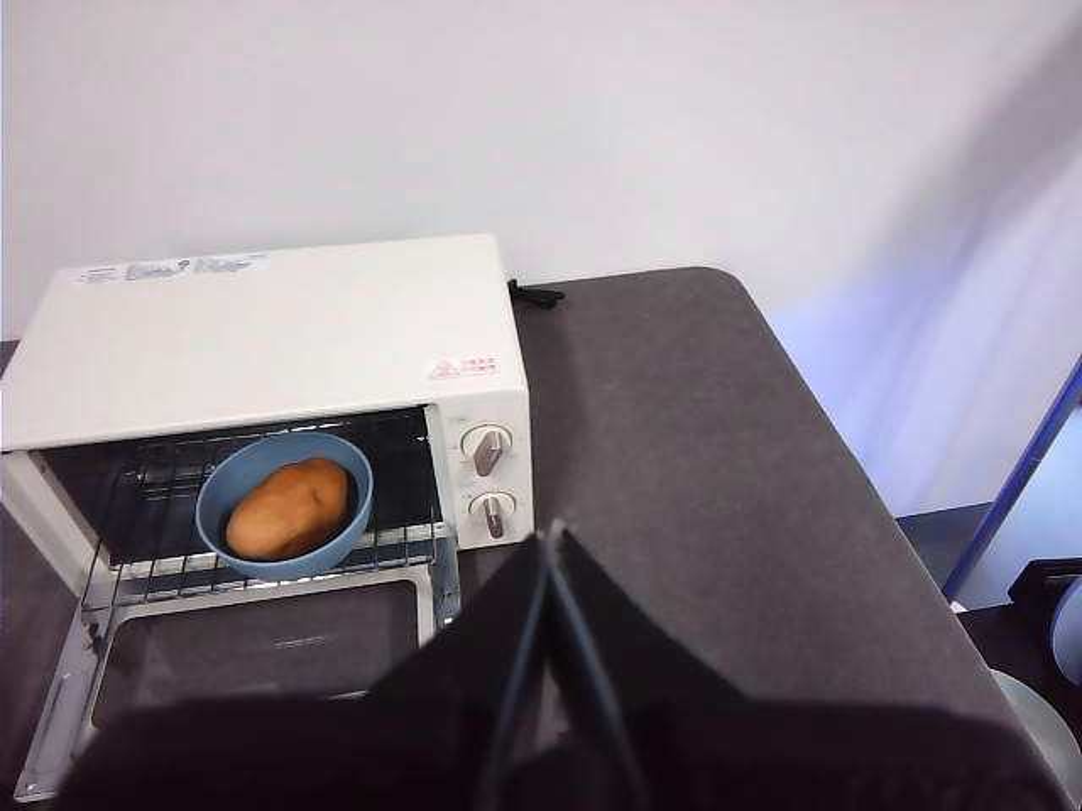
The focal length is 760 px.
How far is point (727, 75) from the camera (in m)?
0.81
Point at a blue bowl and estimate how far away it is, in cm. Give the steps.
Position in the image: (239, 475)
Edges: (277, 435), (291, 578)
Span in the image = sqrt((291 - 277)^2 + (578 - 435)^2) = 144 px
Actual span: about 10.2 cm
Distance from the camera = focal length * actual span / span in the image = 760 * 10.2 / 144 = 53.8 cm
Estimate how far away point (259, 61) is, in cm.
70.8
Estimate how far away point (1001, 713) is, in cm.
57.0
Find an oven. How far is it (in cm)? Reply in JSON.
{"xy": [254, 338], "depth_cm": 55.3}
